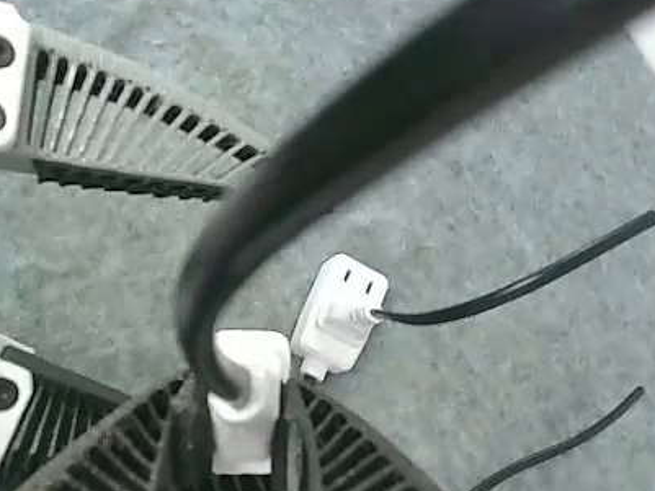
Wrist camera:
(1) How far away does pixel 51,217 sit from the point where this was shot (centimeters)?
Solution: 32.2 cm.
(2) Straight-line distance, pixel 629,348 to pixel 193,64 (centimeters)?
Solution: 28.1 cm.
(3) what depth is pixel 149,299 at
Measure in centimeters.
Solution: 32.6 cm.
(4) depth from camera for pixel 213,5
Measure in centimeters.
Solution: 38.8 cm.
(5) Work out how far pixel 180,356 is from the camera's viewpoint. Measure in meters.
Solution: 0.322 m.
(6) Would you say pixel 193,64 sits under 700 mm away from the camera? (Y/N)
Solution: Y.
